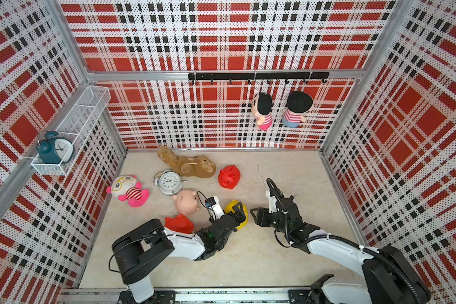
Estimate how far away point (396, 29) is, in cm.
77.3
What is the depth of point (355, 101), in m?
0.993
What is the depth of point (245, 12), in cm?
75.4
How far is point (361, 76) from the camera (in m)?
0.916
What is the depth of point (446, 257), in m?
0.619
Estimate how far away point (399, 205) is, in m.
0.773
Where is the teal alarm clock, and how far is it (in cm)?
(52, 149), 62.3 cm
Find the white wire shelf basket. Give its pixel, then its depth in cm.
(76, 126), 80.2 cm
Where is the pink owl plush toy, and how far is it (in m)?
(126, 186), 0.991 m
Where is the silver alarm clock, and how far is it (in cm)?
(169, 182), 104.7 cm
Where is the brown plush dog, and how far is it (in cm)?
(198, 166), 104.0 cm
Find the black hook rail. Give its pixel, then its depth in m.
(305, 76), 0.905 m
